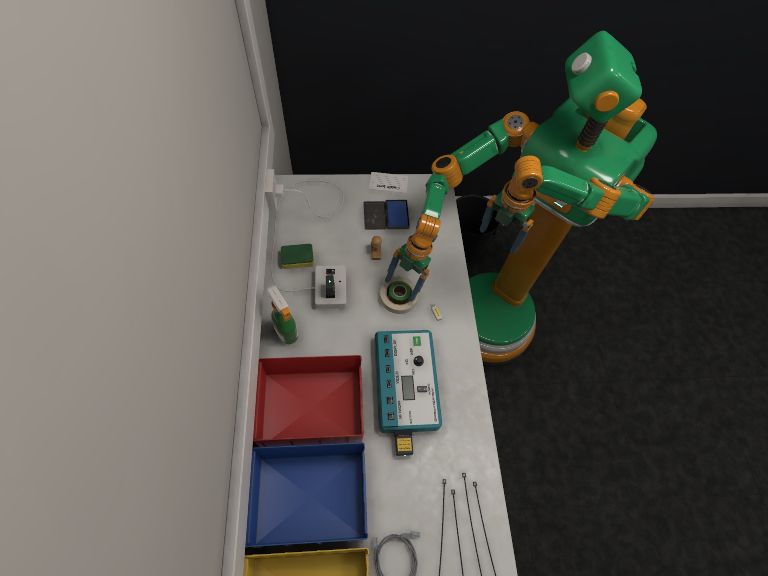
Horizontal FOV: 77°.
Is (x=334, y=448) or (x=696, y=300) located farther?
(x=696, y=300)

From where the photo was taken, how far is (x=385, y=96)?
6.421ft

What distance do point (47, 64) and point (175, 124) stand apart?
313 millimetres

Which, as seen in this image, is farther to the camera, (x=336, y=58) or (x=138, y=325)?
(x=336, y=58)

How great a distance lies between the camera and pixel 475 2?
1.641m

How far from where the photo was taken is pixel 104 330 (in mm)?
491

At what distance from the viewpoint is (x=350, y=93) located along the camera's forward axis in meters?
1.935

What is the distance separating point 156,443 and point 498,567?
85.9cm

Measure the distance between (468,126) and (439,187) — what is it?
98.2 cm

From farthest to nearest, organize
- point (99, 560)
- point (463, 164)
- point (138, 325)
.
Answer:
1. point (463, 164)
2. point (138, 325)
3. point (99, 560)

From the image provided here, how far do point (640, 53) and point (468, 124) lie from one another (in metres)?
0.693

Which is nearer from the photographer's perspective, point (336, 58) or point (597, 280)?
point (336, 58)

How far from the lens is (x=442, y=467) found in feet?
3.945

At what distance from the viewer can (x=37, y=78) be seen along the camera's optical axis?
0.392 metres

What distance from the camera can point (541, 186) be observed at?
982mm

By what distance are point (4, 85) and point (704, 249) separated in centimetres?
299.3

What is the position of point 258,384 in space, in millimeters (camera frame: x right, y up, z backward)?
(-306, -235, -1175)

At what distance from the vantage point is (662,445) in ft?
6.762

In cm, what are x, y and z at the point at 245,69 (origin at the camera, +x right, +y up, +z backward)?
(-35.7, 56.3, -124.1)

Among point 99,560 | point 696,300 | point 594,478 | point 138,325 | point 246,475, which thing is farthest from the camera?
point 696,300

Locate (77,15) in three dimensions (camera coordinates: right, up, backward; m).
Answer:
(-0.289, 0.257, -0.454)

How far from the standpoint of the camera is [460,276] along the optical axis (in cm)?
147.6

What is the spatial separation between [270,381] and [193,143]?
27.04 inches
